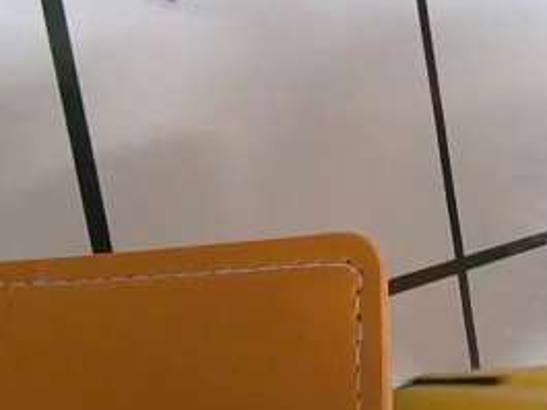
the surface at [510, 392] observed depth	10.4 centimeters.
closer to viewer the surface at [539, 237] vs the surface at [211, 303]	The surface at [211, 303].
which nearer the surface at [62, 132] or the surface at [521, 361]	The surface at [62, 132].
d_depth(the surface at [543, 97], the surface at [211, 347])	15.0 centimeters.
